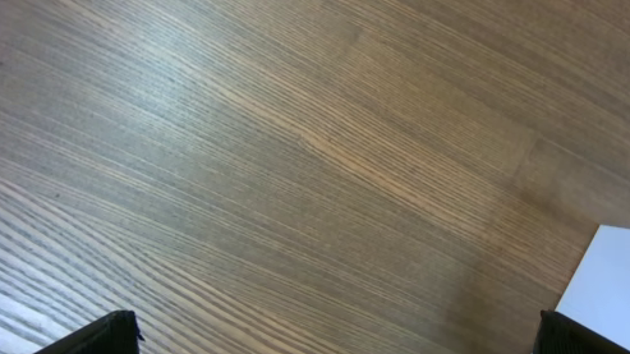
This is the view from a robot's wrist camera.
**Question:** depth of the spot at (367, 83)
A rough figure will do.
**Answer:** It's about 0.31 m away.

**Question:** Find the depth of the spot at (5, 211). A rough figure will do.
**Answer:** 0.30 m, roughly.

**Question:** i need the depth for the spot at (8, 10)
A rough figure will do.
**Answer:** Estimated at 0.30 m.

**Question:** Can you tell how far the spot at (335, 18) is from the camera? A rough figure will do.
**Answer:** Around 0.31 m.

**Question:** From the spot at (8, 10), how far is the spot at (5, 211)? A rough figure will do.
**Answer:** ~0.14 m

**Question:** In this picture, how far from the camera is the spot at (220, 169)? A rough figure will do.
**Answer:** Its depth is about 0.31 m.

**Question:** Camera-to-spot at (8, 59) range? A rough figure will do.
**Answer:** The depth is 0.30 m.

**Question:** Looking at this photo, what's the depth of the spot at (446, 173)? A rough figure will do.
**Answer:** It's about 0.32 m away.

